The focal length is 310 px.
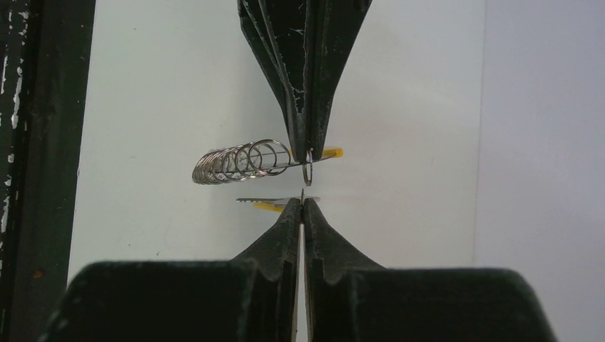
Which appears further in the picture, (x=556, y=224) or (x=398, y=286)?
(x=556, y=224)

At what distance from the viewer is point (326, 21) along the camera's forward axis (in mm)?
109

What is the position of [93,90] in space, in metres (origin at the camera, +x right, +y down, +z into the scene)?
(-0.184, -0.070, 0.263)

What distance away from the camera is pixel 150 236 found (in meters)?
0.290

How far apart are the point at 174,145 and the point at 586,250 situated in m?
0.655

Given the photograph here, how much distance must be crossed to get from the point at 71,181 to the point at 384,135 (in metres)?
0.399

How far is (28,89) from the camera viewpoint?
242 millimetres

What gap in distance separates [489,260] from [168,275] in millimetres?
735

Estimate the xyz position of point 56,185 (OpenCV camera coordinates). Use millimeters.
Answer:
(-207, 12, 252)

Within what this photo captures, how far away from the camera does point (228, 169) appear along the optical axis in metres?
0.175

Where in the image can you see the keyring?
(307, 177)

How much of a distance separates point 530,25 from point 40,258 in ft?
2.740

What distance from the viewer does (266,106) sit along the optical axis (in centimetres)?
36.1

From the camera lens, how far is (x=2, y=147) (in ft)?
0.751

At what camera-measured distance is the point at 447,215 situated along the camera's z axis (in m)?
0.593

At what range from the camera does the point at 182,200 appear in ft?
1.007

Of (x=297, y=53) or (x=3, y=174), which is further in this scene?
(x=3, y=174)

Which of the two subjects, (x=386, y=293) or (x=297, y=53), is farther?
(x=297, y=53)
